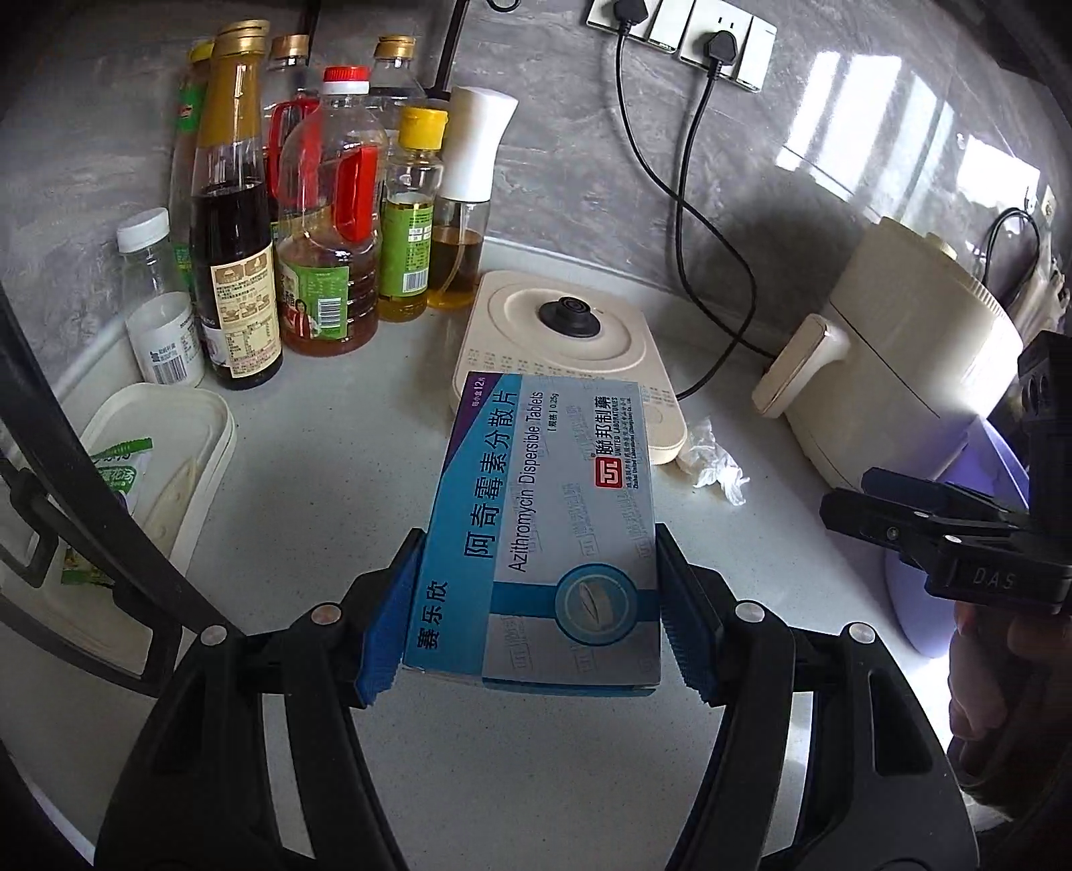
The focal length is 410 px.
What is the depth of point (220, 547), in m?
0.166
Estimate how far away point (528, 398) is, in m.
0.136
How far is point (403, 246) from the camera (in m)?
0.294
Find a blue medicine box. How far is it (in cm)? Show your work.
Pixel: (547, 530)
Endpoints: (426, 532), (654, 536)
Size in the image = sqrt((654 - 426)^2 + (536 - 532)^2) = 228 px
True size ≈ 6.3 cm
Depth = focal length * true size / size in the image = 410 * 6.3 / 228 = 11.3 cm
